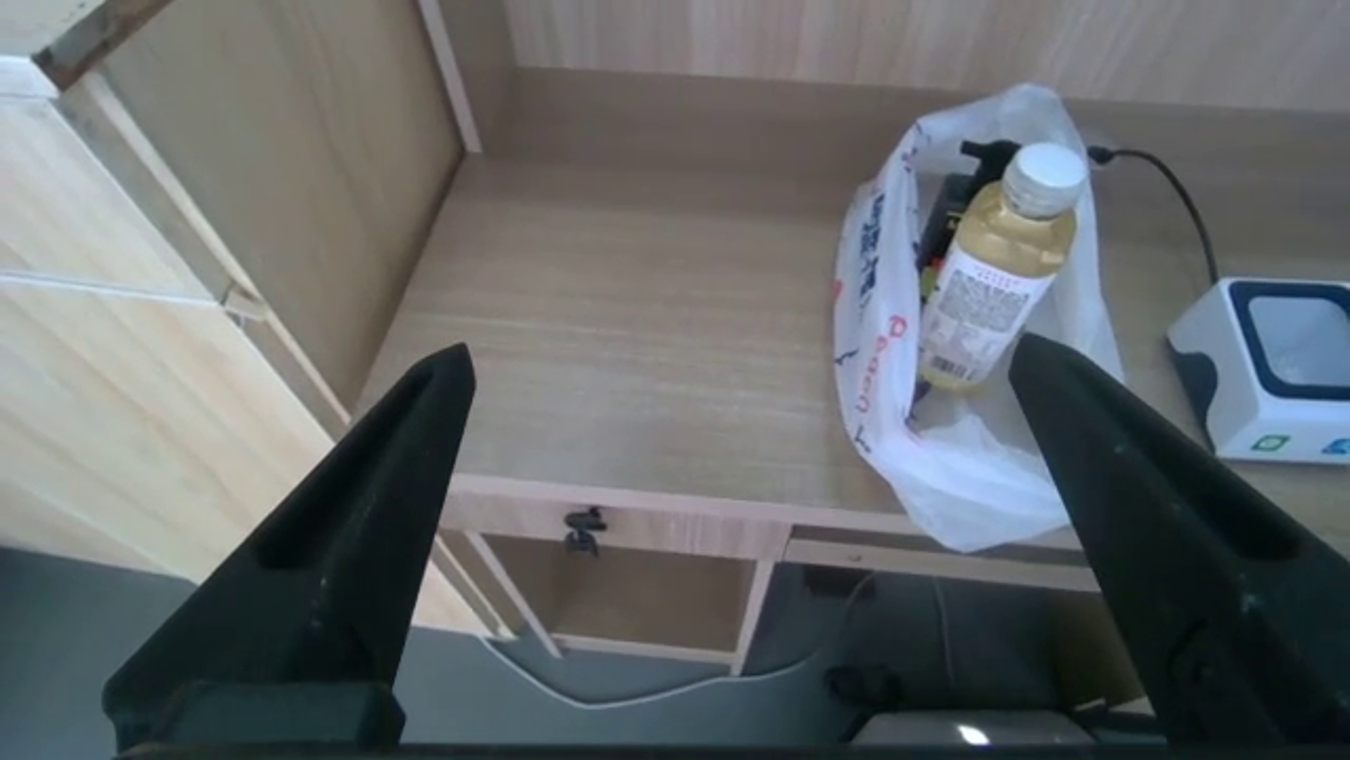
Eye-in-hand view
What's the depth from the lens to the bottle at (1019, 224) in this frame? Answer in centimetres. 38.8cm or so.
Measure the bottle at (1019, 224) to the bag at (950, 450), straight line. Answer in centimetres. I get 13.3cm.
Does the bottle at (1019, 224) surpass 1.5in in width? yep
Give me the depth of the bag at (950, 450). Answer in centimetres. Its depth is about 37.5cm.
